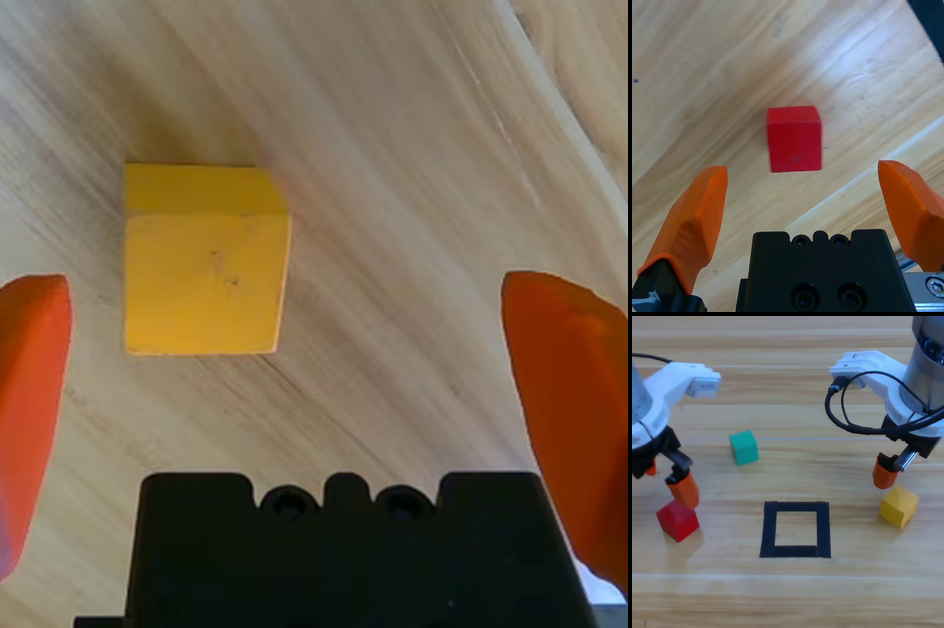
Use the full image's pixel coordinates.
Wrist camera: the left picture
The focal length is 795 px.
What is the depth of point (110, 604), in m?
0.29
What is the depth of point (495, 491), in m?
0.08
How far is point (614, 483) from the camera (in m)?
0.11
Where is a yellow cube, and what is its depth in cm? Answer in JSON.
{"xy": [202, 261], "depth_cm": 19.2}
